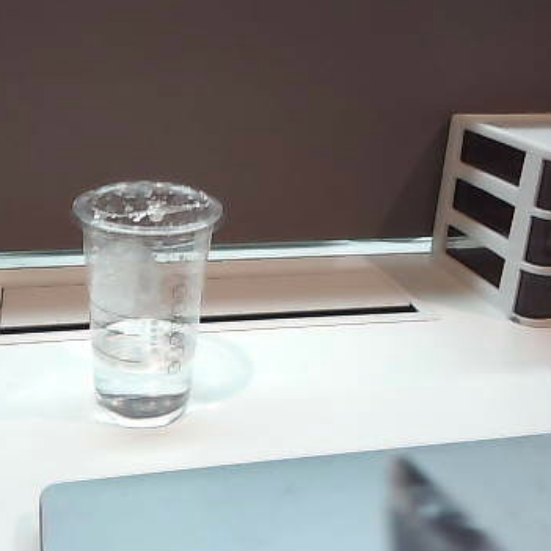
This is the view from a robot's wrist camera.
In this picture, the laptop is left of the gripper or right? right
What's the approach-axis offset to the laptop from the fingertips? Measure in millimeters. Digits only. 192
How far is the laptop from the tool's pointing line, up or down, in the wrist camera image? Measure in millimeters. down 248
